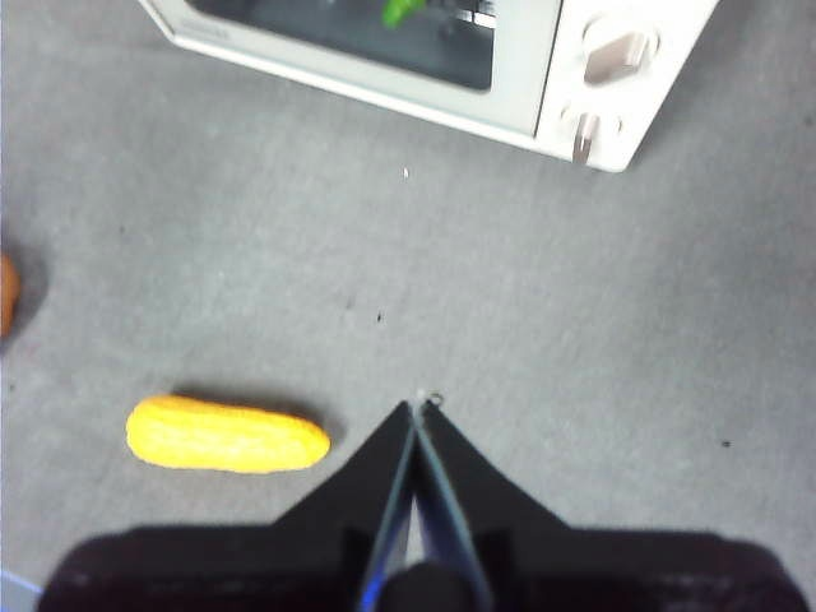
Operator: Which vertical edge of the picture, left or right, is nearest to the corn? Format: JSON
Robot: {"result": "left"}
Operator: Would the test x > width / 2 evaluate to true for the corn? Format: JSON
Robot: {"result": "no"}
